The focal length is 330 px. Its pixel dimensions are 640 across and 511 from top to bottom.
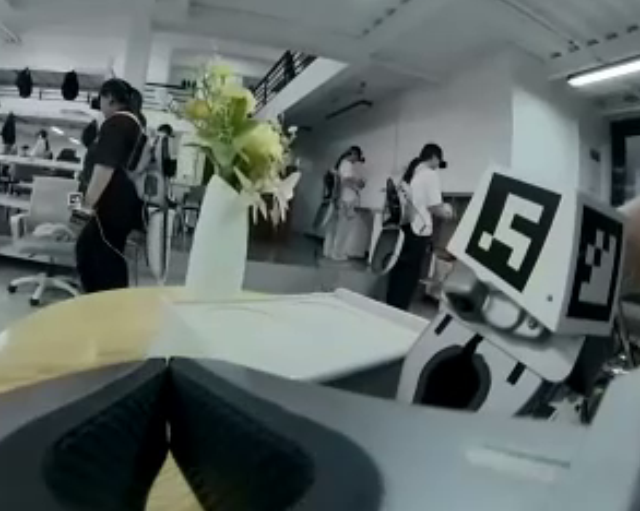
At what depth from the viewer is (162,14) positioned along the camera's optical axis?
2636 mm

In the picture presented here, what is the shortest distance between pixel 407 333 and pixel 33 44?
546.1cm

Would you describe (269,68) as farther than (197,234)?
Yes

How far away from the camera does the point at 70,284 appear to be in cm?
203.5

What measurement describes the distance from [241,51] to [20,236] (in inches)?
155.05

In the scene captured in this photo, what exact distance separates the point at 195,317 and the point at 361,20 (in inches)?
158.53

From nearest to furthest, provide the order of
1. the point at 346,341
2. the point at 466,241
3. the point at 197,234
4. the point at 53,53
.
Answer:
the point at 466,241 → the point at 346,341 → the point at 197,234 → the point at 53,53

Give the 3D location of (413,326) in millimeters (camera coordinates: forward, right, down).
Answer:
(372, 99, 73)

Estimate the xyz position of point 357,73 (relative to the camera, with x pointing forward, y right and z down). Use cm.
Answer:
(424.4, 64.3, -237.4)

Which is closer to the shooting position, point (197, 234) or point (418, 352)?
point (418, 352)

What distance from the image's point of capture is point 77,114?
2112mm

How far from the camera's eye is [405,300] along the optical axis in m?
3.514

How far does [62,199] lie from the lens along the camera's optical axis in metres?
1.948

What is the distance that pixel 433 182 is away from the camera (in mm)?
3363

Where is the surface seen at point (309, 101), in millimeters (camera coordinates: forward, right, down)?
(4852, -44, -2314)

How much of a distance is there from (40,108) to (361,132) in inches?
189.82

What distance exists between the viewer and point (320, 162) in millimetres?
5904

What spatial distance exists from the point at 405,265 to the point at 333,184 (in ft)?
6.409

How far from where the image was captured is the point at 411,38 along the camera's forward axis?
11.730ft

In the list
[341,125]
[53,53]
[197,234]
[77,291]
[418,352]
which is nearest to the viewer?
[418,352]

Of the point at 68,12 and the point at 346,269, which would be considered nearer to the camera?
the point at 68,12

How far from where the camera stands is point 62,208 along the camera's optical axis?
193.4 centimetres

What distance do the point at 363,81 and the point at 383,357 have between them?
511.8 cm
